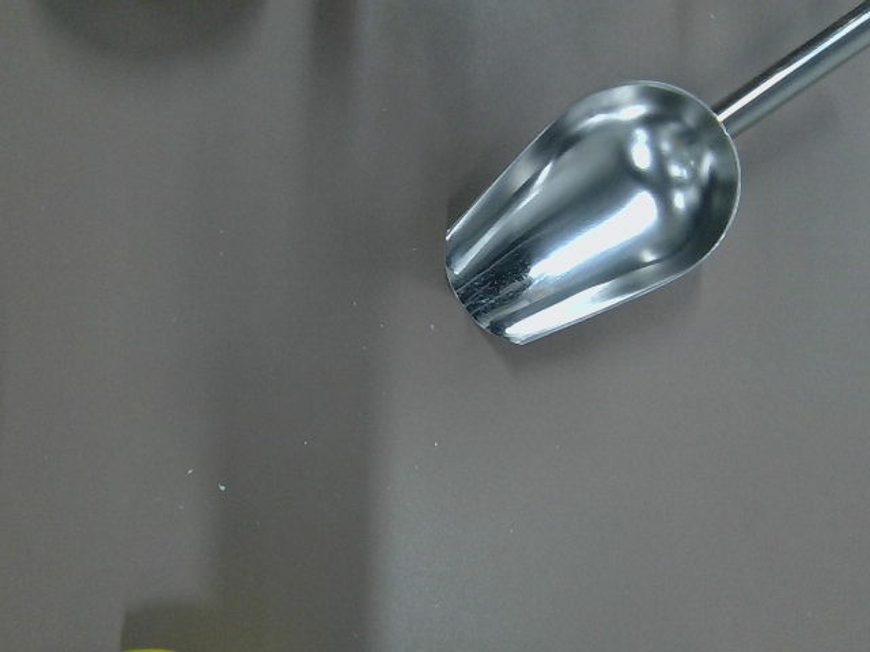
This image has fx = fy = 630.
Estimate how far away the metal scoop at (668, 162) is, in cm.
30.0
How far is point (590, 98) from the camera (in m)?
0.303
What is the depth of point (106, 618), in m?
0.340
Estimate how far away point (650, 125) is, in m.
0.306
